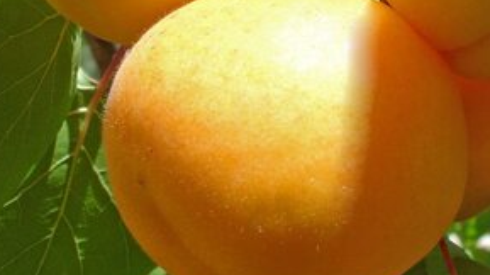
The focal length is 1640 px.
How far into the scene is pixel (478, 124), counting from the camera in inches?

9.4 in

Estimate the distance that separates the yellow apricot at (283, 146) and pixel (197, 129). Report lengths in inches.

0.5 in

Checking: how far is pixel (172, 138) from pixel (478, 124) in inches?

1.9 in

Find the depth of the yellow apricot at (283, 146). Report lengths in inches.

8.3 in

